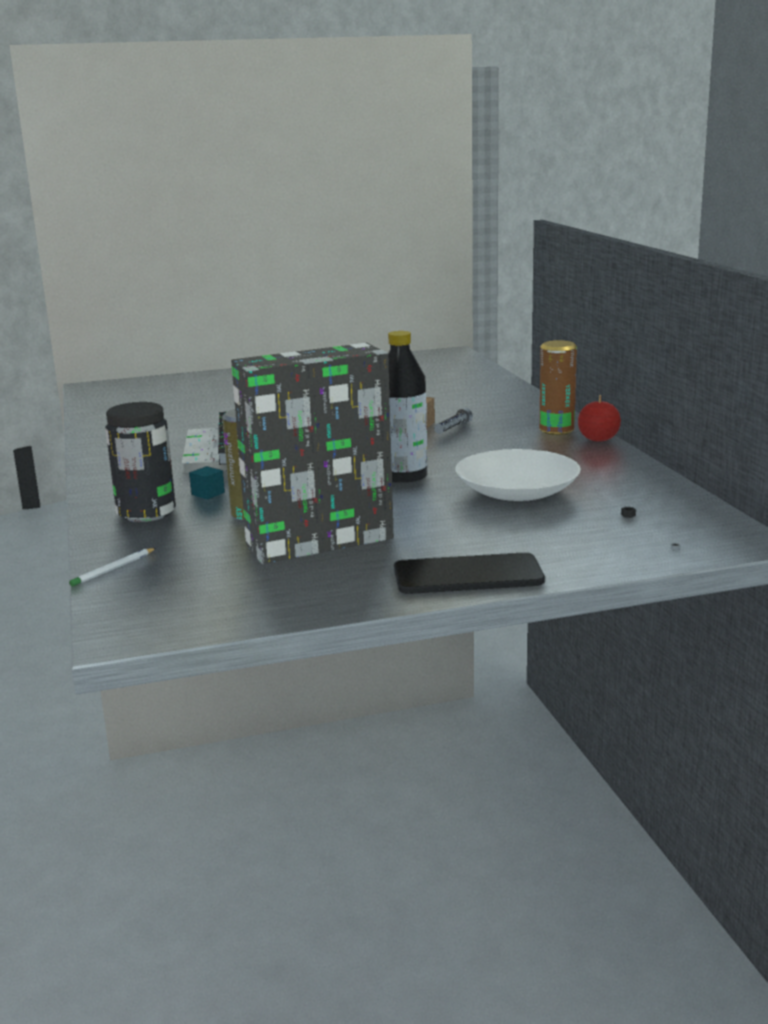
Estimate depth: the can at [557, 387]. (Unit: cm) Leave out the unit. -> 164
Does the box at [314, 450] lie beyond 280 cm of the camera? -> No
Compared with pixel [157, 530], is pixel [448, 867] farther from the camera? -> Yes
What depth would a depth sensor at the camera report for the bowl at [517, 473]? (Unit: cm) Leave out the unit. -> 150
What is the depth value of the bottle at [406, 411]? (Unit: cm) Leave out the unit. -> 146
